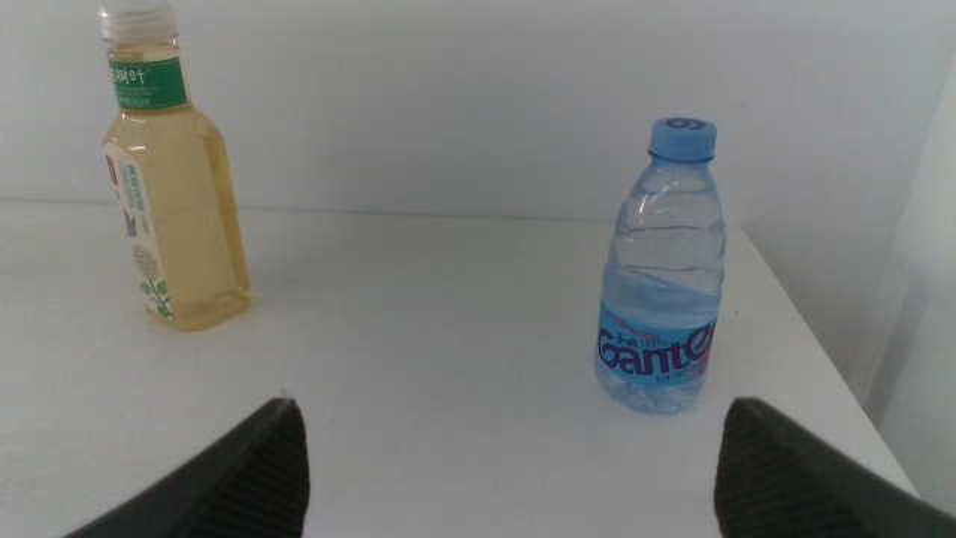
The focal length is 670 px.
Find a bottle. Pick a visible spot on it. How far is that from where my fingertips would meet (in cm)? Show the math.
Where the fingertips would meet: pixel (509, 454), depth ~ 11.9 cm
Bottle: pixel (662, 283), depth ~ 35.4 cm
Forward = object depth - fingertip depth = 35.4 - 11.9 = 23.5 cm
Right of the fingertips ~ 9.4 cm
Down from the fingertips ~ -2.6 cm
Distance = sqrt(forward**2 + right**2 + down**2) = sqrt(23.5**2 + 9.4**2 + (-2.6)**2) = 25.4 cm
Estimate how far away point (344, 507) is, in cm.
32.3
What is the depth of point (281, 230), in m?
0.605
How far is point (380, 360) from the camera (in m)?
0.431
